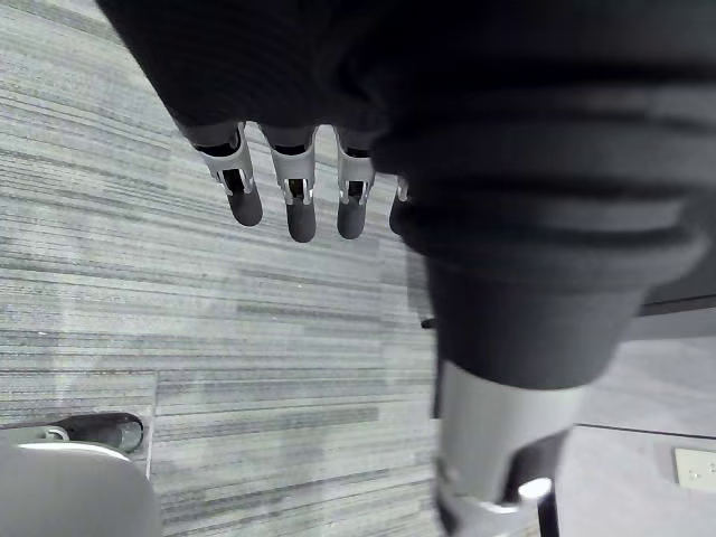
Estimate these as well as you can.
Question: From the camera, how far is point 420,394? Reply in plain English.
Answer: Along the camera's viewing axis, point 420,394 is 0.828 m out.

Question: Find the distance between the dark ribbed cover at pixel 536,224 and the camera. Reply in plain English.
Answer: The estimated depth of the dark ribbed cover at pixel 536,224 from the camera is 0.045 m.

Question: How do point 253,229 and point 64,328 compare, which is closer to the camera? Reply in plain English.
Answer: Weighing point 253,229 against point 64,328 for camera distance, the nearer is point 64,328.

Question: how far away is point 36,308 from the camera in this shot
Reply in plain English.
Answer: The estimated depth of point 36,308 from the camera is 0.493 m.

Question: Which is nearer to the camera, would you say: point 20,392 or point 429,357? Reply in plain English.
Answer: Between point 20,392 and point 429,357, the lens is nearest to point 20,392.

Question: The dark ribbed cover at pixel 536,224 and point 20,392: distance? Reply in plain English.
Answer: Point 20,392 lies at a distance from the dark ribbed cover at pixel 536,224 of about 0.685 m.

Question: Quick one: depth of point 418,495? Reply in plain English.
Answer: Measured from the camera, point 418,495 is 0.782 m away.

